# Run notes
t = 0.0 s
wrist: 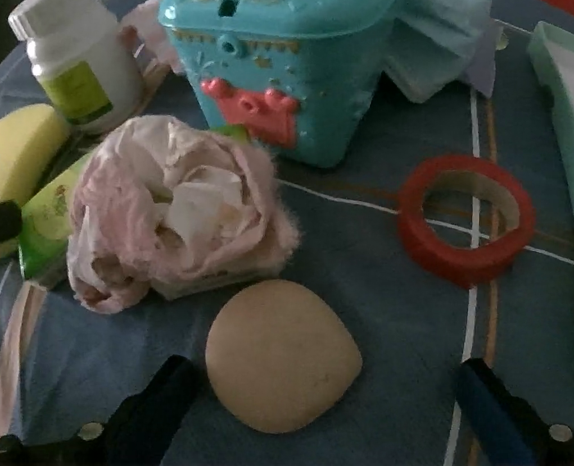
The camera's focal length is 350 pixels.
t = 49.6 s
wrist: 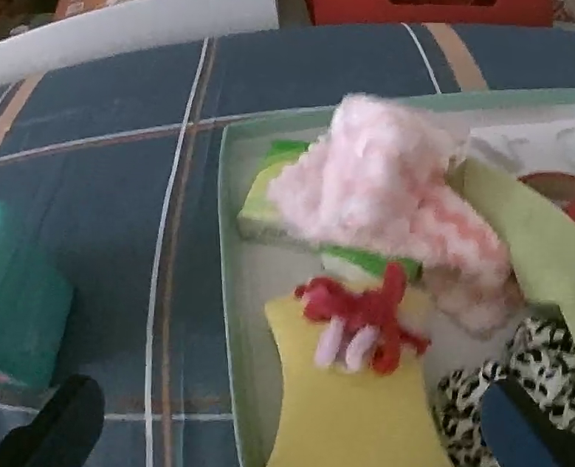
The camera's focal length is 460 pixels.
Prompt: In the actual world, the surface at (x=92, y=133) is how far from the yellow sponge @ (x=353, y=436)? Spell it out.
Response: Thirty-one centimetres.

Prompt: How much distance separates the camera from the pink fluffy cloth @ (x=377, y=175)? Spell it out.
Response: Eighteen centimetres.

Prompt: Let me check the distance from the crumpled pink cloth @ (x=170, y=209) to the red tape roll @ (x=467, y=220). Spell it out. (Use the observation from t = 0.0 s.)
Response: Twelve centimetres.

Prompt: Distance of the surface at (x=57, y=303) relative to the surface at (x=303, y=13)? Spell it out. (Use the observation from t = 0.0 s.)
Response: Sixteen centimetres.

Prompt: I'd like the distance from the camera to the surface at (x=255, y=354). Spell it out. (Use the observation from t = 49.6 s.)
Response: Twenty-two centimetres.

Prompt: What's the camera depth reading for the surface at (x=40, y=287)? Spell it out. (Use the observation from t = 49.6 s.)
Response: Twenty-two centimetres.

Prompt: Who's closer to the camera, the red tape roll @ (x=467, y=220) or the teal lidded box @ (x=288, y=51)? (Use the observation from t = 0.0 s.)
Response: The teal lidded box.

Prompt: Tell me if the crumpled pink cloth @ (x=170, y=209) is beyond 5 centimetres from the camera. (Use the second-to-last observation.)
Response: Yes.

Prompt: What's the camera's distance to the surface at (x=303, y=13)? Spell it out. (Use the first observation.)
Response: Eight centimetres.

